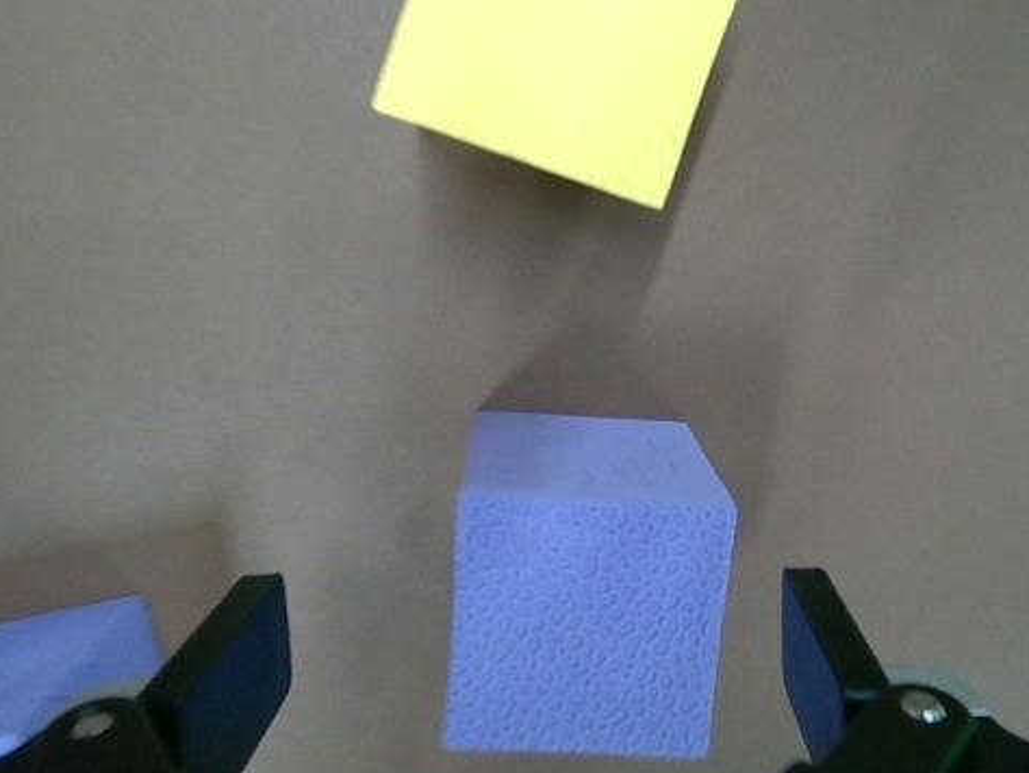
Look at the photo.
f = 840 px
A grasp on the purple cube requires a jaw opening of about 57 millimeters.
